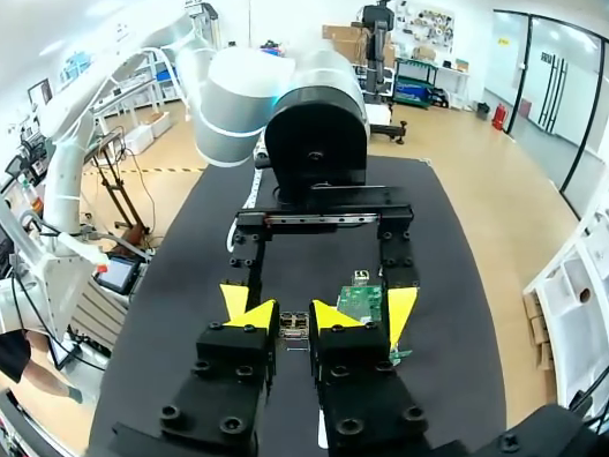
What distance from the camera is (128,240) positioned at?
1352 mm

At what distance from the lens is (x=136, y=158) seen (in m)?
2.36

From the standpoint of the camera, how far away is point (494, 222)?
1.47m

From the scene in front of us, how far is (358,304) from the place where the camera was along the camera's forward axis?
274 mm

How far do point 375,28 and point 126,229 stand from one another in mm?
2744

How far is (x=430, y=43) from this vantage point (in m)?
2.75

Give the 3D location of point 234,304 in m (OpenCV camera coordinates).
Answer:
(-0.043, 0.048, 0.144)

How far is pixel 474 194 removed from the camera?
1.69 metres

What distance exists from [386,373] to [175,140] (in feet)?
10.38

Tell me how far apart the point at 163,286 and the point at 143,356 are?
0.477 ft

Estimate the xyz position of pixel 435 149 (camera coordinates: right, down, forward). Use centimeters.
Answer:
(137.9, -81.5, 220.5)

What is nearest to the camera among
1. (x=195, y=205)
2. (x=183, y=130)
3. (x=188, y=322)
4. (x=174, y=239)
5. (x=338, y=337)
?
(x=338, y=337)

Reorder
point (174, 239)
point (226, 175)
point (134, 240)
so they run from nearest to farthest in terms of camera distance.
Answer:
1. point (174, 239)
2. point (226, 175)
3. point (134, 240)

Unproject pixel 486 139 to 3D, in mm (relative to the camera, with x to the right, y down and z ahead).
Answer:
(2490, -1182, 2483)

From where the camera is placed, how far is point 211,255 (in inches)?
18.10

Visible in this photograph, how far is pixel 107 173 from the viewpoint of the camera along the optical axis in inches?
81.94

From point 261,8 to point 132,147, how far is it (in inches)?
112.93

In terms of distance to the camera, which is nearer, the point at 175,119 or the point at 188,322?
the point at 188,322

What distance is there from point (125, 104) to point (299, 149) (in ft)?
18.68

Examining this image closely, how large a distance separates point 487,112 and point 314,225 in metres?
4.76

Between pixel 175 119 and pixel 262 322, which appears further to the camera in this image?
pixel 175 119

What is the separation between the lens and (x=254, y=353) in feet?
0.27

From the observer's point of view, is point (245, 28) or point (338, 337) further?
point (245, 28)
